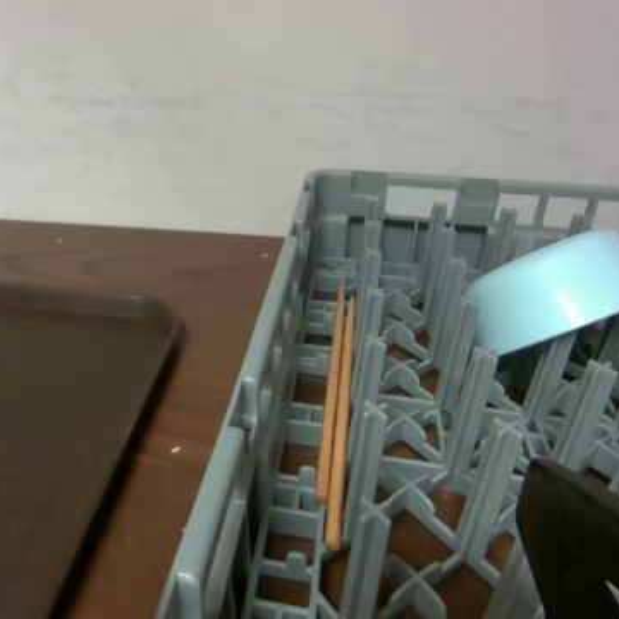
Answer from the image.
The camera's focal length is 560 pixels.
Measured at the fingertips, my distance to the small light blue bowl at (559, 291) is 0.275 m.
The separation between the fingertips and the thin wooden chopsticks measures 0.245 m.
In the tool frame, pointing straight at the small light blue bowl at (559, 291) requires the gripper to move down.
